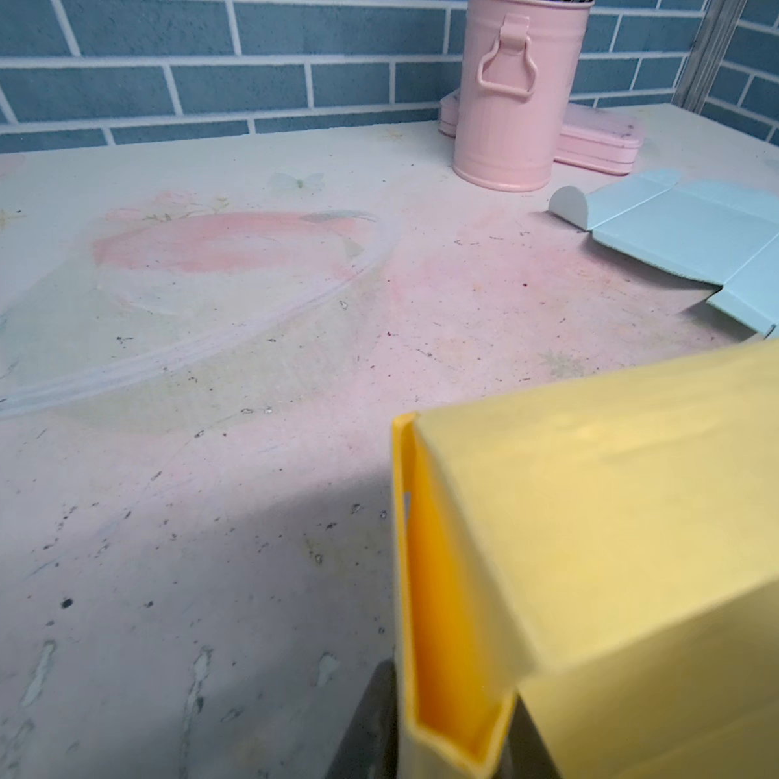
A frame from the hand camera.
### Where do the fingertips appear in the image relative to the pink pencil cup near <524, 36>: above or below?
below

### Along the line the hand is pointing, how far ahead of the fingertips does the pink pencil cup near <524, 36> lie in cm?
around 32.7 cm

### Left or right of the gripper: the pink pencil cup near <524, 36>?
right

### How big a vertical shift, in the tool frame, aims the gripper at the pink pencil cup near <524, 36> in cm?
up 17.8 cm

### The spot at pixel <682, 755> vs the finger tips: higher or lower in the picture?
lower

